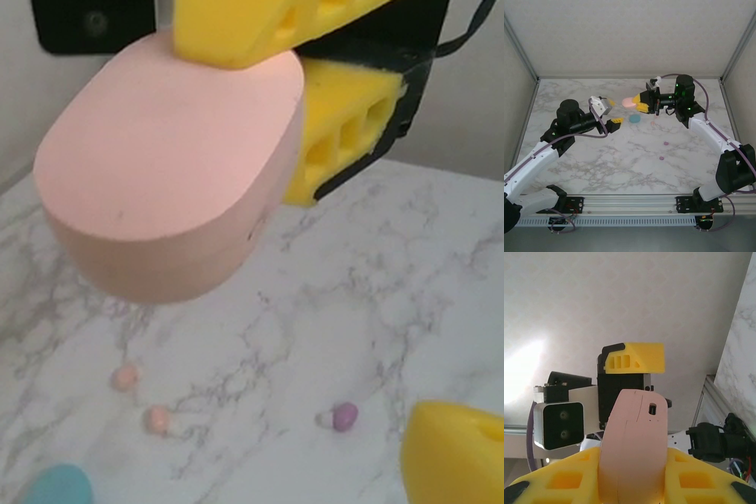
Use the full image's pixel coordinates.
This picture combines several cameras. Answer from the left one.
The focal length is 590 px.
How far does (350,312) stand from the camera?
1.752ft

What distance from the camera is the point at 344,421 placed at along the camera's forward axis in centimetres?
43.9

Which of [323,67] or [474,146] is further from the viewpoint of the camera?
[474,146]

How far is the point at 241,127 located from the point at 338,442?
378 mm

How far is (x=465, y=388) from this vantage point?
475mm

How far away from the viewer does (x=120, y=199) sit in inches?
3.56

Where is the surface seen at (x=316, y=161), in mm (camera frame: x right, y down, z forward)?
(15, -21, 143)

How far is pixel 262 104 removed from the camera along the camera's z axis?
102mm

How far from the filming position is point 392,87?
15.6 centimetres

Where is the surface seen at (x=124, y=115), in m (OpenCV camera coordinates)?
(-0.022, -0.023, 0.099)

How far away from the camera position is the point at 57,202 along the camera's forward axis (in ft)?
0.302

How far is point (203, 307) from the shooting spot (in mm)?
538

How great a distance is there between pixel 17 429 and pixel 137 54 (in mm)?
403

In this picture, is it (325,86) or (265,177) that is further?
(325,86)

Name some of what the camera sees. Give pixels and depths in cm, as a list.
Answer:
- pink charging case [161, 180]: 9.2 cm

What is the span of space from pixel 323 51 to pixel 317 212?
484 millimetres

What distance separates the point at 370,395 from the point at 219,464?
5.09 inches

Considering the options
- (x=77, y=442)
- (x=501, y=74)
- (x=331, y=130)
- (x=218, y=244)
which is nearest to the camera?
(x=218, y=244)
